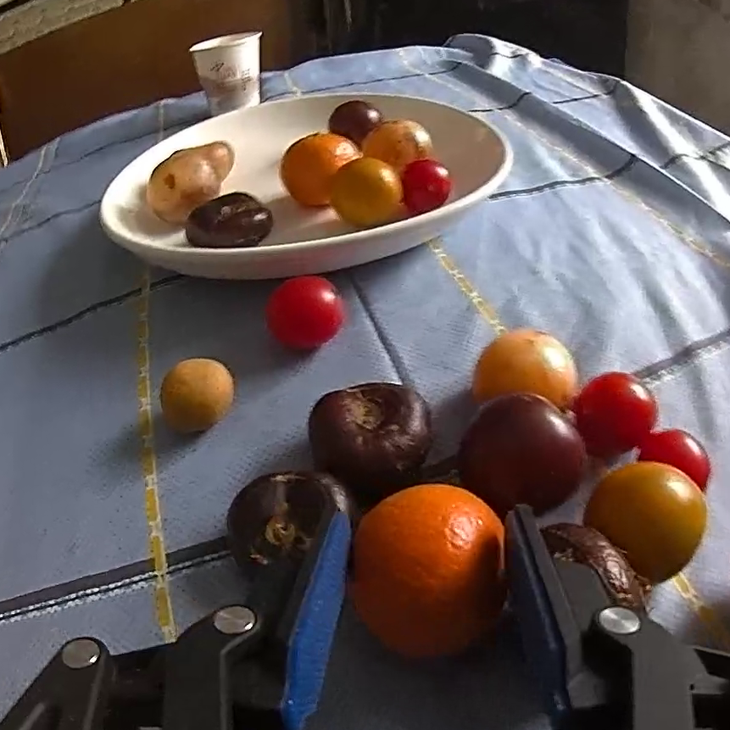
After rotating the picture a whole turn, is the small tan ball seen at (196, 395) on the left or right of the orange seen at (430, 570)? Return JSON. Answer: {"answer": "left"}
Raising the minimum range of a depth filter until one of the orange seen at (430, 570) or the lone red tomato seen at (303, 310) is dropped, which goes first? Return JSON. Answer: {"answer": "the orange"}
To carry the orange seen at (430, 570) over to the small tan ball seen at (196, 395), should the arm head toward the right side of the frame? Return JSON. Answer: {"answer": "no"}
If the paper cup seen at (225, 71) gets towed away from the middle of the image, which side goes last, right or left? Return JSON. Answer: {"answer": "right"}
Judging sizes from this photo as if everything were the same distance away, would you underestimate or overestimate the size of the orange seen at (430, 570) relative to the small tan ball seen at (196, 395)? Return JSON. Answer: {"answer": "overestimate"}
